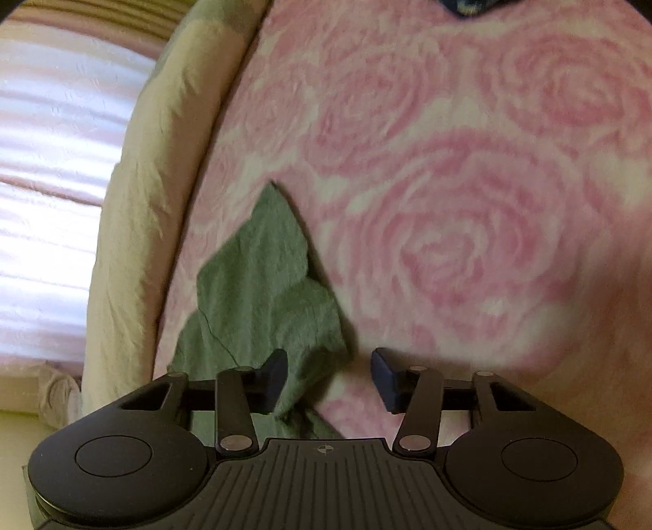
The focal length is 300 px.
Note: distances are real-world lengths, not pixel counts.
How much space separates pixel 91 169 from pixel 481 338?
5.051 ft

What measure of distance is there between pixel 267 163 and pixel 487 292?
0.23m

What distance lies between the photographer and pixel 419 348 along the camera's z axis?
6.00 inches

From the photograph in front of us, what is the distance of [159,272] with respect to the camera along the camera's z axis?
1.326 feet

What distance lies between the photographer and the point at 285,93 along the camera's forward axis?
0.28 m

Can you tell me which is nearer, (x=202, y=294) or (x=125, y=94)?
(x=202, y=294)

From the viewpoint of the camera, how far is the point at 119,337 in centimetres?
41.2

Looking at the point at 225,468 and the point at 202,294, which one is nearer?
the point at 225,468

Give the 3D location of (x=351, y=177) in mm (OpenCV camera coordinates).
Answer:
(16, -73, 203)

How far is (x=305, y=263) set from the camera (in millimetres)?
212

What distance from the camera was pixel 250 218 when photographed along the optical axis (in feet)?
0.91

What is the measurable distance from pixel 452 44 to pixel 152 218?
1.346 feet

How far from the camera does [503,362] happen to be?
121mm

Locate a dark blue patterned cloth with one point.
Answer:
[468,5]

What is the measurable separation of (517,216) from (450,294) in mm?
53

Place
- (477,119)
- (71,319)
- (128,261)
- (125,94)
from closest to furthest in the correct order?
(477,119), (128,261), (125,94), (71,319)

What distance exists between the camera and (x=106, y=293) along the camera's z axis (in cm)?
41.5

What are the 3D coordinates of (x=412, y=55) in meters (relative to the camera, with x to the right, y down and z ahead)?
(0.064, -0.174, 0.178)
